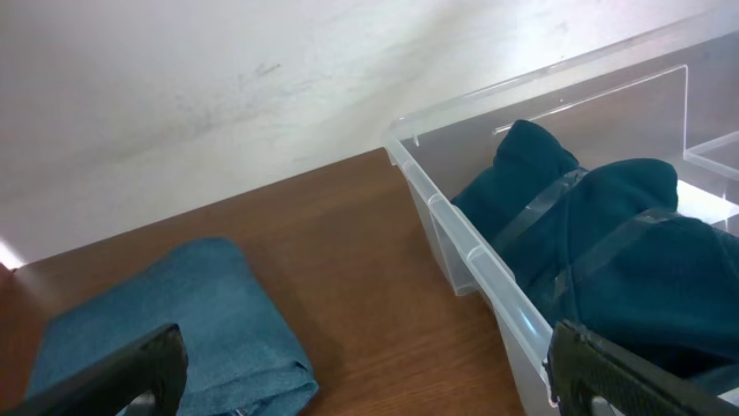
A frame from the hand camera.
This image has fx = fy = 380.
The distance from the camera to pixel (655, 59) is 31.6 centimeters.
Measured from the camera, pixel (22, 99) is 51.3 centimeters away.
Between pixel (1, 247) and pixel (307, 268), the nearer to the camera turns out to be pixel (307, 268).
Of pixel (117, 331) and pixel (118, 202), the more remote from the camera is pixel (118, 202).
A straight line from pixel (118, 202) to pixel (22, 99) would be 18.2 centimeters long.
